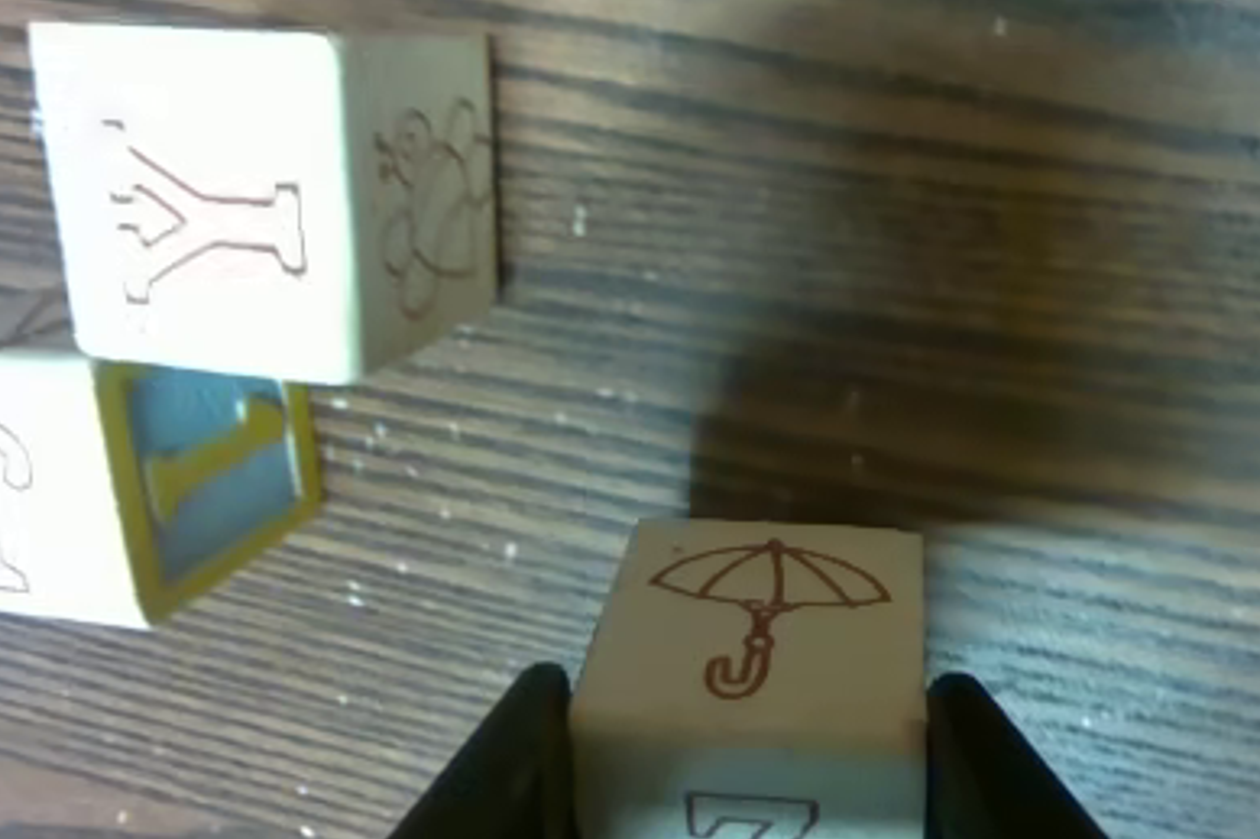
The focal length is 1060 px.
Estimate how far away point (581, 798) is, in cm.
7.3
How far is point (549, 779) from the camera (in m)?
0.075
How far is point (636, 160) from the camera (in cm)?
11.3
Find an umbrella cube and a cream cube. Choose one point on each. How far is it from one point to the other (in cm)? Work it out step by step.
Umbrella cube: at (746, 704), depth ~ 8.3 cm
Cream cube: at (263, 153), depth ~ 8.8 cm
Gap in the image plane ~ 6.1 cm
Depth gap = 8.8 - 8.3 = 0.5 cm
Straight-line distance = sqrt(gap in the image plane**2 + depth gap**2) = sqrt(6.1**2 + 0.5**2) = 6.1 cm
